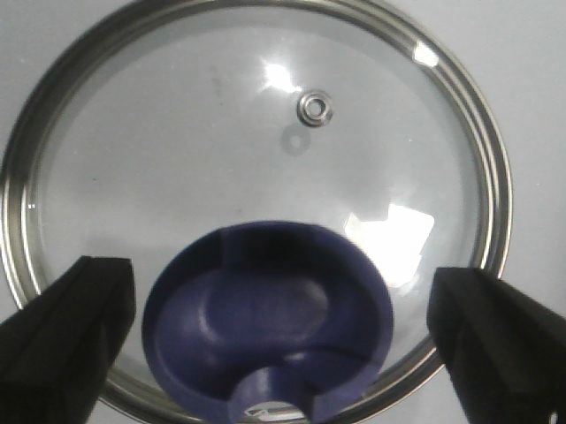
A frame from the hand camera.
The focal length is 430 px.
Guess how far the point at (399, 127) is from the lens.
15.4 centimeters
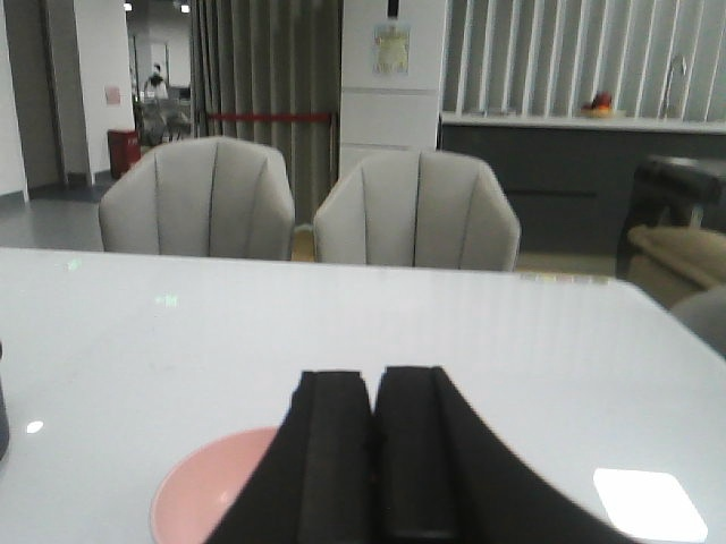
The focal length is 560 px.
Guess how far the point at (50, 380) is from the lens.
56.2 centimeters
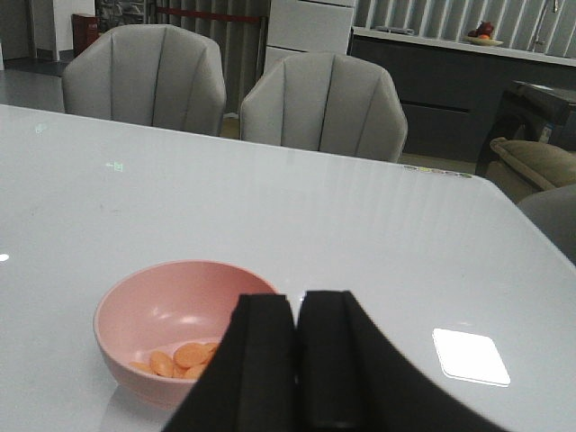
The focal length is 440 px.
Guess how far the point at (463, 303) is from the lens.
48.4 centimeters
